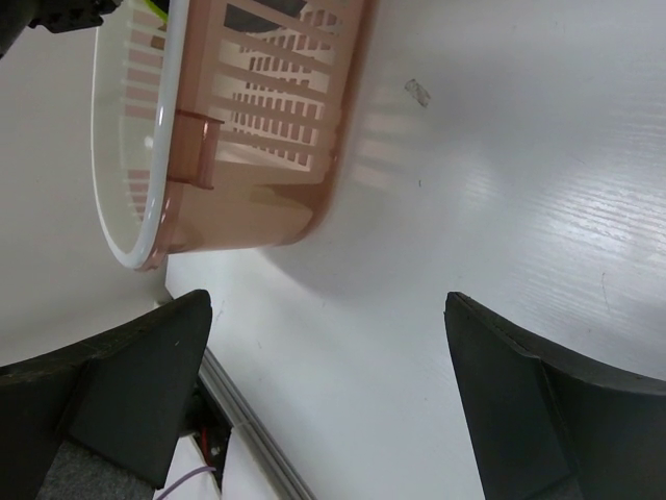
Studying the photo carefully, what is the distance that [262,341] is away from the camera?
1.600 feet

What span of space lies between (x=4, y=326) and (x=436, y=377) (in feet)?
2.448

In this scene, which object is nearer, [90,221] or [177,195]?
[177,195]

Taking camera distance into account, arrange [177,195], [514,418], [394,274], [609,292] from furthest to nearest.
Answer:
[394,274], [177,195], [609,292], [514,418]

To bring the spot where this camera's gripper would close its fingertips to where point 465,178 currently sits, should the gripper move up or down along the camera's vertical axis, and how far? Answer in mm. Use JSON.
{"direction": "up", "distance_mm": 65}

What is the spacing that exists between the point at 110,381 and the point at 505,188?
0.761 feet

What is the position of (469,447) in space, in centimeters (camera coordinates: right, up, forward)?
(8.3, -13.1, 26.5)

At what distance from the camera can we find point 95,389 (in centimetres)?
8.0

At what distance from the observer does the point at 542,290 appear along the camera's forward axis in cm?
23.1

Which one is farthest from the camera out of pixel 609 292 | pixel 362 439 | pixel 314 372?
pixel 314 372

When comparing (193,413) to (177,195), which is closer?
(177,195)

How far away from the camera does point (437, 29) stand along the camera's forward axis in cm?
29.5

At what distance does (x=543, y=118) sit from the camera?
23.3 cm

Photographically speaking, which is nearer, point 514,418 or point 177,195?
point 514,418

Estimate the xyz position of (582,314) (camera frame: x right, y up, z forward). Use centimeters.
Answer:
(12.7, -3.5, 21.4)

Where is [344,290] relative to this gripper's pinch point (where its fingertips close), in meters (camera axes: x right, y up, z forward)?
(0.008, -0.020, 0.220)

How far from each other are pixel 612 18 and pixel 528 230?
11.6 cm

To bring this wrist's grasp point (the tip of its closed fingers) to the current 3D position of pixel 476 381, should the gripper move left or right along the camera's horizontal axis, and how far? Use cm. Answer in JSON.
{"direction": "right", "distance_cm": 4.3}

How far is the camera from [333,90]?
34.2 centimetres

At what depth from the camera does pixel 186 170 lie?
10.35 inches

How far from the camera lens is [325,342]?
1.281ft

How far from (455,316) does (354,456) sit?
0.273 metres

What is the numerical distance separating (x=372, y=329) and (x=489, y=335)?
24.2cm

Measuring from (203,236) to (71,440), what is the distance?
25.1 centimetres

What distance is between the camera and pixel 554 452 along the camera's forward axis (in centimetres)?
7.2

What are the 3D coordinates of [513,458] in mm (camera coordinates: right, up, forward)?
(38, -47, 89)

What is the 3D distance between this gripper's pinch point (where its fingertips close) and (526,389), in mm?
80
